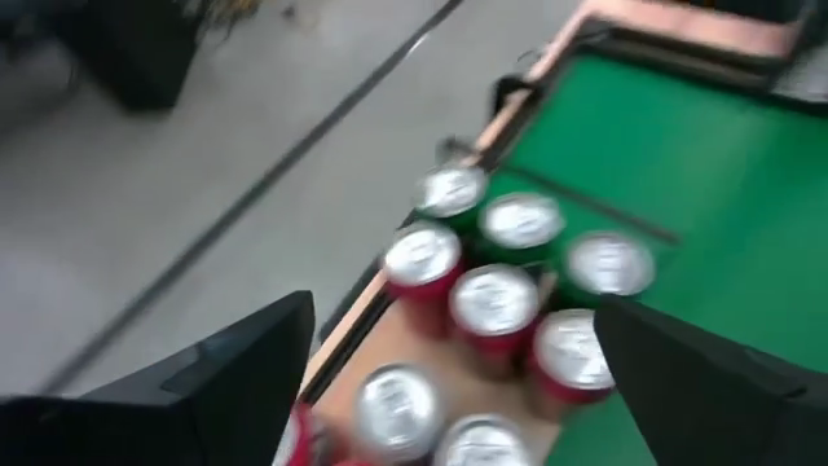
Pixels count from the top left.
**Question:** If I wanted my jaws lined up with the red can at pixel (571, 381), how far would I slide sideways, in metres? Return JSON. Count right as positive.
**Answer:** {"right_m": 0.086}

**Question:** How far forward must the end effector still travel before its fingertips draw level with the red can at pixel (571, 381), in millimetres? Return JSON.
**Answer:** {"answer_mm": 120}

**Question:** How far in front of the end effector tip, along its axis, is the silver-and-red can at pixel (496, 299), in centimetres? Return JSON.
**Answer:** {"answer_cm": 16.6}

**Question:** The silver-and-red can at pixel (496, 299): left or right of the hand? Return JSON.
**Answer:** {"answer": "right"}

